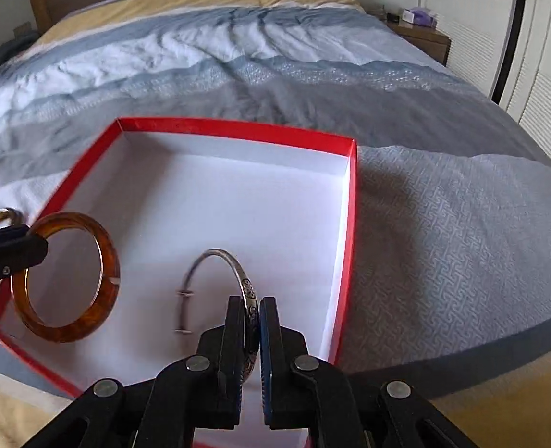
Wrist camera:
Q1. I want to know how far the wide bed at (245, 61) is from the camera. Report lengths in inches. Number only.
A1. 15.7

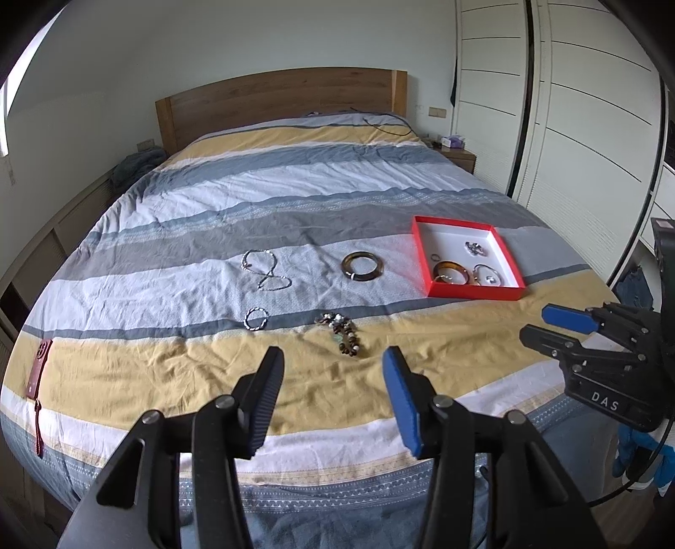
Q2. I want to know how far the nightstand at (458, 156) is from the camera. Report lengths in inches. Number only.
A2. 62.8

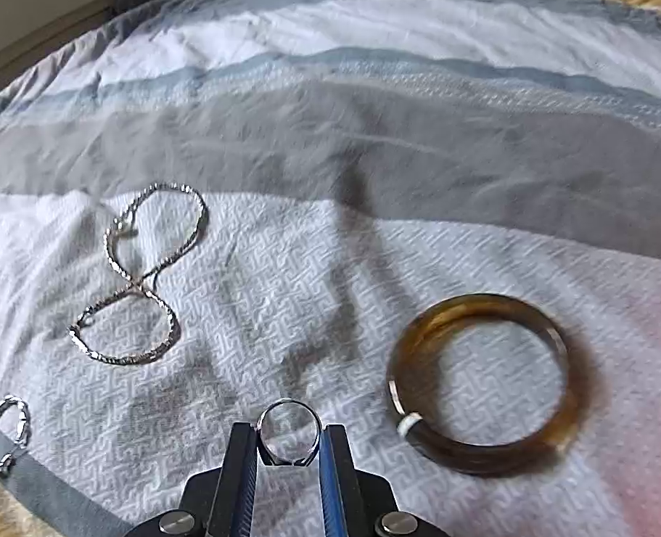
Q3. I want to know how far the striped bed at (350, 133) is from the camera. Report lengths in inches. Number only.
A3. 11.3

